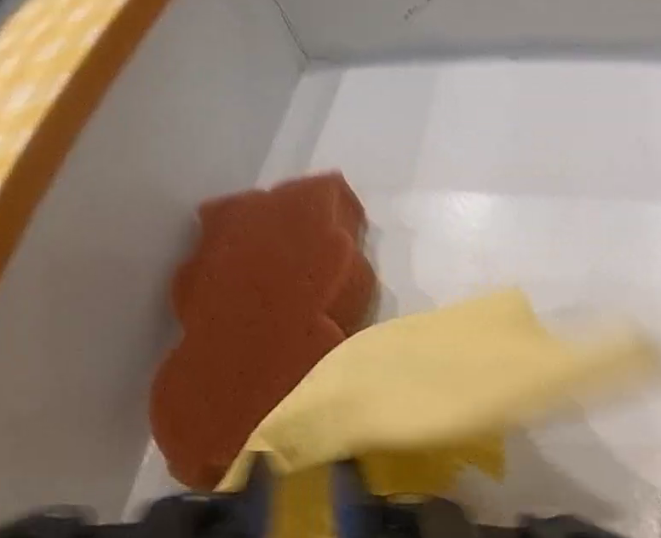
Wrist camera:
<question>Estimate how far pixel (31,277) lies from pixel (25,339) in the physical scene. In cm, please.</question>
<answer>2.2 cm</answer>
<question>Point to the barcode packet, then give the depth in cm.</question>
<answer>no barcode packet in this image</answer>
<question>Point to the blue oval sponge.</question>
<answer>not in this picture</answer>
